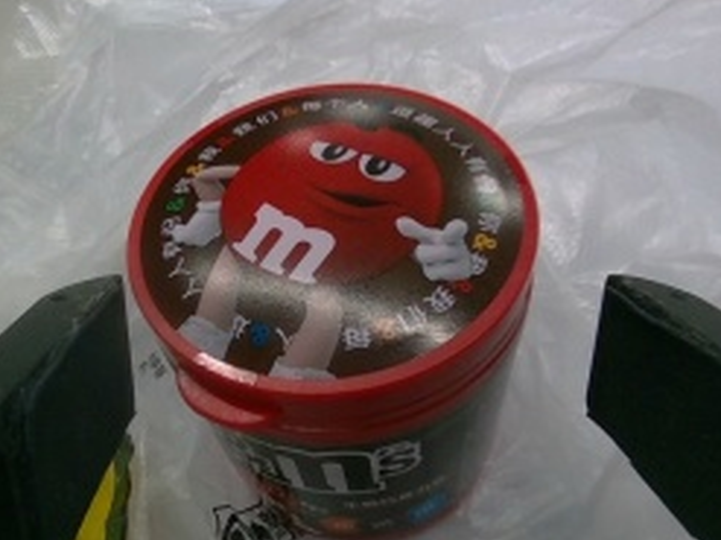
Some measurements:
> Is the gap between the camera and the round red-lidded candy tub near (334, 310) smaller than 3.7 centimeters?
no
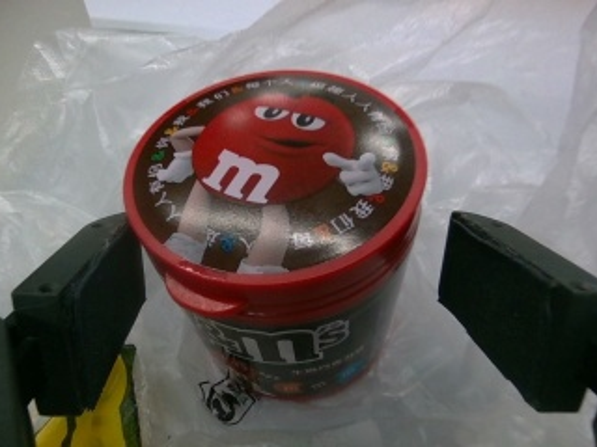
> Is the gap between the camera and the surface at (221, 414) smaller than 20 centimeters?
yes
